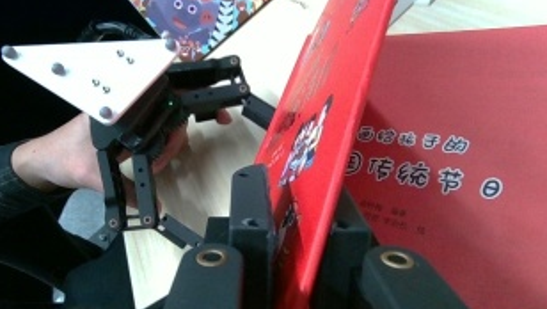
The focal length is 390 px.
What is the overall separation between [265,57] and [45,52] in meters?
0.206

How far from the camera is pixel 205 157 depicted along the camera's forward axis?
0.329 metres

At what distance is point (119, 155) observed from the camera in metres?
0.273

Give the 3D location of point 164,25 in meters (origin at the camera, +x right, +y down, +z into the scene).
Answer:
(-0.121, -0.143, 0.424)

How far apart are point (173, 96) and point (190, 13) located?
20.0cm

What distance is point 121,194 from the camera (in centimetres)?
25.6

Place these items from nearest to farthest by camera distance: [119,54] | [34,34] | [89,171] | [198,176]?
[119,54] → [89,171] → [198,176] → [34,34]

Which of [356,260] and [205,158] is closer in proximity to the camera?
[356,260]

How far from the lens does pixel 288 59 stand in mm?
347

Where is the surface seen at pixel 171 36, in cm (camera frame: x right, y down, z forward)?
(-11.5, -13.2, 42.8)

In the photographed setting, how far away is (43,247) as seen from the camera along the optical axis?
464mm

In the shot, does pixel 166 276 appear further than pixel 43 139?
No

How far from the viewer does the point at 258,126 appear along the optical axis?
314 millimetres

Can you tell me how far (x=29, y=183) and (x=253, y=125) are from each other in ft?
0.651

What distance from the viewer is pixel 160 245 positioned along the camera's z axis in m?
0.290

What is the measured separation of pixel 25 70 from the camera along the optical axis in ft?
0.651

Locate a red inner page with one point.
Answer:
(510,157)

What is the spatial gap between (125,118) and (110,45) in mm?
48
